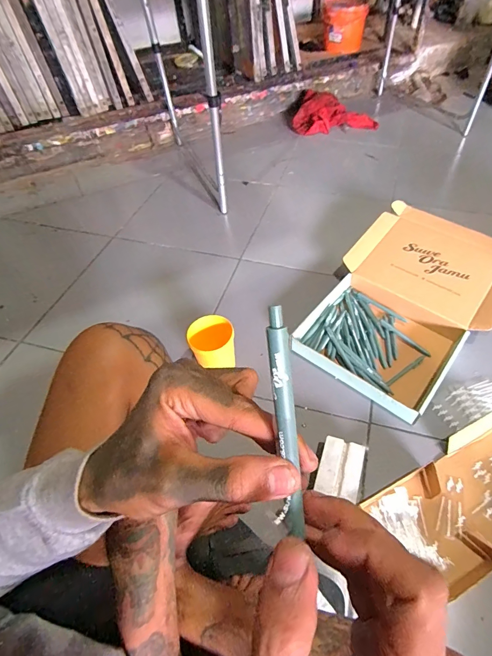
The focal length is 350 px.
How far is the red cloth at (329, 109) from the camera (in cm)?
151.3
